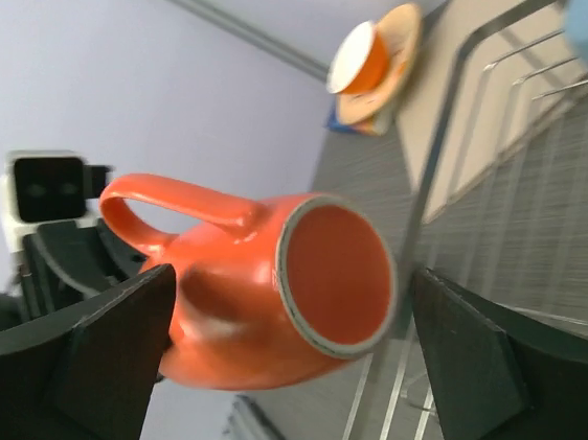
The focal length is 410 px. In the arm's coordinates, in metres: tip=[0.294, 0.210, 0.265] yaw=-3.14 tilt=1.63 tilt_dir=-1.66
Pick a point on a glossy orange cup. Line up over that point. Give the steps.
Glossy orange cup: at (287, 296)
Spot straight below the gripper: (291, 276)
Error right in the picture ≈ 0.014 m
Error up in the picture ≈ -0.021 m
Picture right, in the arm's axes = (cos(yaw), sin(yaw)) = (cos(-3.14), sin(-3.14)) = (-1.000, -0.002)
Picture up, in the arm's axes = (-sin(yaw), cos(yaw)) = (0.002, -1.000)
Move = error right × picture right + error up × picture up = 0.014 × (-1.000, -0.002) + (-0.021) × (0.002, -1.000) = (-0.014, 0.021) m
Target = tip + move = (0.294, 0.210) + (-0.014, 0.021) = (0.280, 0.231) m
Length of the move = √((-0.014)² + 0.021²) = 0.025 m
Lined up before moving (within 0.02 m)? 0.025 ≥ 0.02, so no
